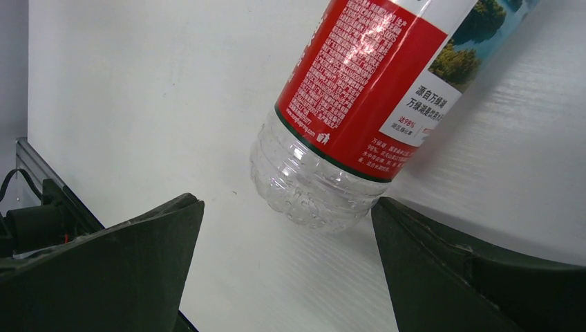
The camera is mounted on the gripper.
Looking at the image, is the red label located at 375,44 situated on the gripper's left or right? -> Right
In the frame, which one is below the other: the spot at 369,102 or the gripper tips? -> The gripper tips
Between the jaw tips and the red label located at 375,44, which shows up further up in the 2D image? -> The red label located at 375,44
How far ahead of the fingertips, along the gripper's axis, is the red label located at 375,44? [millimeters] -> Approx. 6 millimetres
